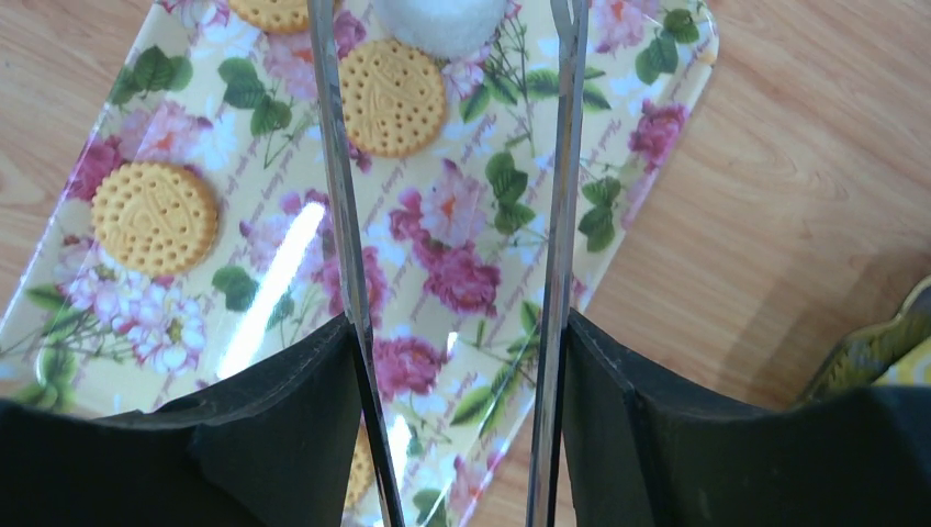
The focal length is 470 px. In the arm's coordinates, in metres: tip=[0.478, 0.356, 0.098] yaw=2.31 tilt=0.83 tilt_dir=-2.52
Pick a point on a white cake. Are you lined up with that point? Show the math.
White cake: at (444, 26)
Where the gripper would land, going straight down: (432, 292)
Offset right in the picture ≈ 0.005 m
Offset up in the picture ≈ 0.109 m
Picture right, in the arm's axes = (cos(yaw), sin(yaw)) = (cos(2.31), sin(2.31)) = (-0.674, 0.739)
Picture up, in the arm's axes = (-sin(yaw), cos(yaw)) = (-0.739, -0.674)
Move = offset right × picture right + offset up × picture up = 0.005 × (-0.674, 0.739) + 0.109 × (-0.739, -0.674) = (-0.084, -0.070) m
Goal = tip + move = (0.478, 0.356) + (-0.084, -0.070) = (0.394, 0.286) m
Length of the move = √((-0.084)² + (-0.070)²) = 0.109 m
Lined up (within 0.02 m)? 0.109 ≥ 0.02, so no
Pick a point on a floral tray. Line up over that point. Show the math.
Floral tray: at (121, 339)
Where the gripper would land, going straight down: (432, 292)
Offset right in the picture ≈ -0.137 m
Offset up in the picture ≈ -0.018 m
Picture right, in the arm's axes = (cos(yaw), sin(yaw)) = (cos(2.31), sin(2.31)) = (-0.674, 0.739)
Picture up, in the arm's axes = (-sin(yaw), cos(yaw)) = (-0.739, -0.674)
Move = offset right × picture right + offset up × picture up = -0.137 × (-0.674, 0.739) + (-0.018) × (-0.739, -0.674) = (0.106, -0.089) m
Goal = tip + move = (0.478, 0.356) + (0.106, -0.089) = (0.584, 0.267) m
Length of the move = √(0.106² + (-0.089)²) = 0.138 m
Lined up before moving (within 0.02 m)? 0.138 ≥ 0.02, so no
